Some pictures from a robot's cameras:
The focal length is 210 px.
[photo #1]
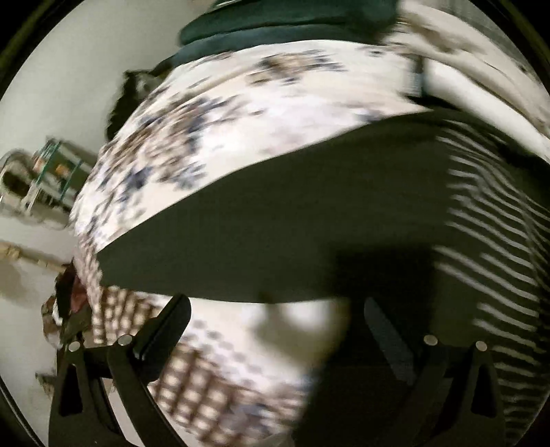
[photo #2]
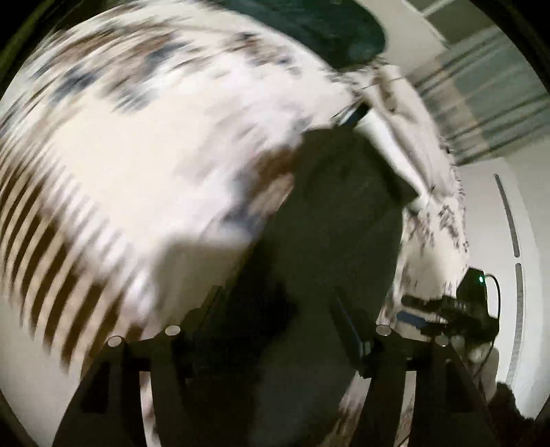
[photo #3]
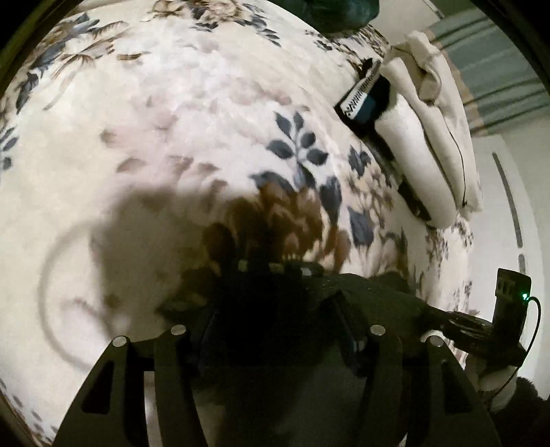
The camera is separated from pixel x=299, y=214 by 16.8 cm.
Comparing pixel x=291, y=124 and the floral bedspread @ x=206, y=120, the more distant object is pixel x=291, y=124.
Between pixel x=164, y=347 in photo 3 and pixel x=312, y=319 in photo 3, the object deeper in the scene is pixel x=312, y=319 in photo 3.
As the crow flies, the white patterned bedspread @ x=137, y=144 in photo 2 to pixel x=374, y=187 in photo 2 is 36.6 cm.
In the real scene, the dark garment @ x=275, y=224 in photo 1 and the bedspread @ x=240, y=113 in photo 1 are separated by 22.6 cm, point to point.
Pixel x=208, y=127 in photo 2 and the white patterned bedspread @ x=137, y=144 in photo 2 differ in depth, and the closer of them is the white patterned bedspread @ x=137, y=144 in photo 2.
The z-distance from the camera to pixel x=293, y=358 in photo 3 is 11.6 cm.
